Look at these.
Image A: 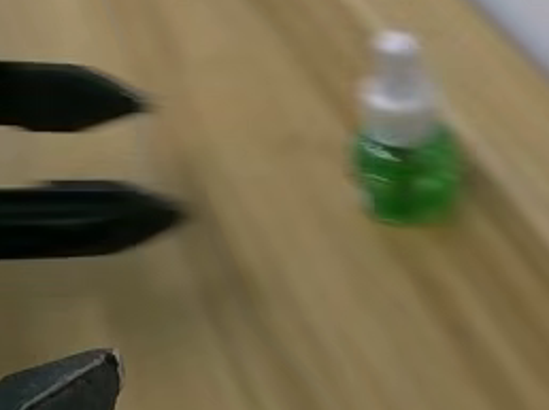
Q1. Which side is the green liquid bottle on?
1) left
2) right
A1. 2

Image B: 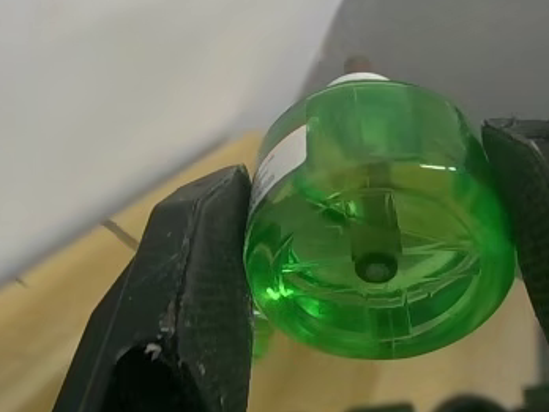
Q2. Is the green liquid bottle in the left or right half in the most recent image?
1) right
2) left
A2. 1

